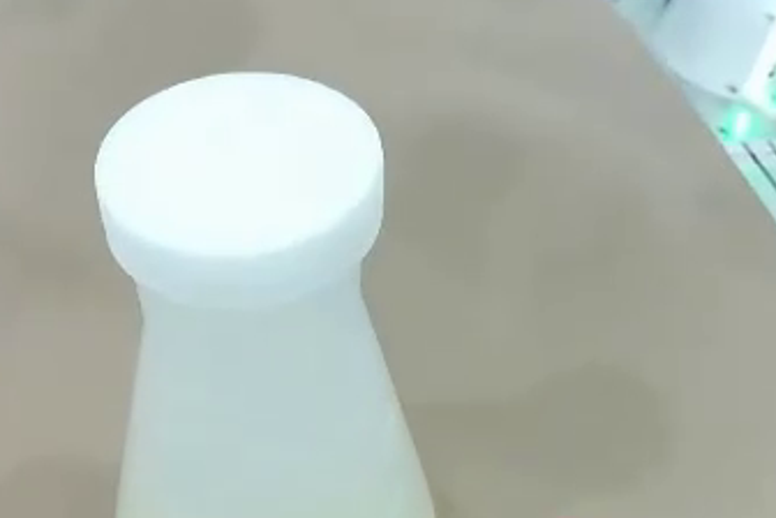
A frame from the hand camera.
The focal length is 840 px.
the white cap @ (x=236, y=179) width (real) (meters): 0.048
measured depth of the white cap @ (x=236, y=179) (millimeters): 138
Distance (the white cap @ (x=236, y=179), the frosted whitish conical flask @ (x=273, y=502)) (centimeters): 7.6
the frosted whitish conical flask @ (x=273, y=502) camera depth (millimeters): 181
